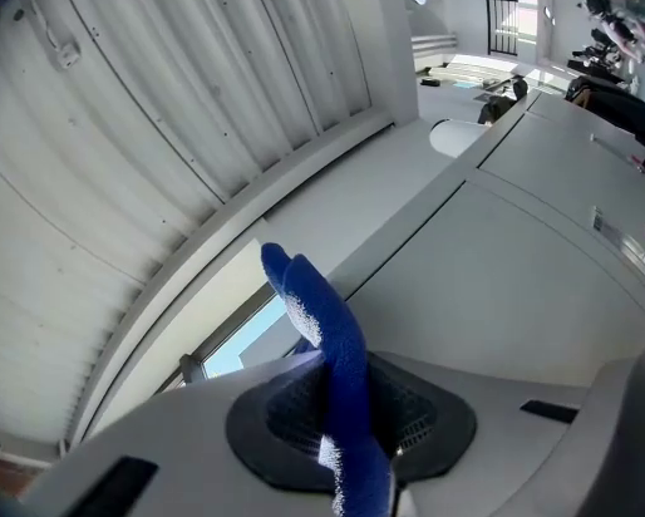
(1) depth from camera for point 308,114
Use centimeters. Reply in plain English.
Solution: It's about 99 cm away.
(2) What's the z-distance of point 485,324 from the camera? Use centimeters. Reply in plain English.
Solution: Looks like 10 cm.
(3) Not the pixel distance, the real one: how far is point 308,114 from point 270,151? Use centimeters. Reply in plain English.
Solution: Roughly 32 cm in a straight line.
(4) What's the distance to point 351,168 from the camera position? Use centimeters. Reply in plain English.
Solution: The depth is 102 cm.
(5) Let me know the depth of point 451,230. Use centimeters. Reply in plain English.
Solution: That's 15 cm.
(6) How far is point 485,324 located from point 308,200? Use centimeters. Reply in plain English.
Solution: Approximately 98 cm.
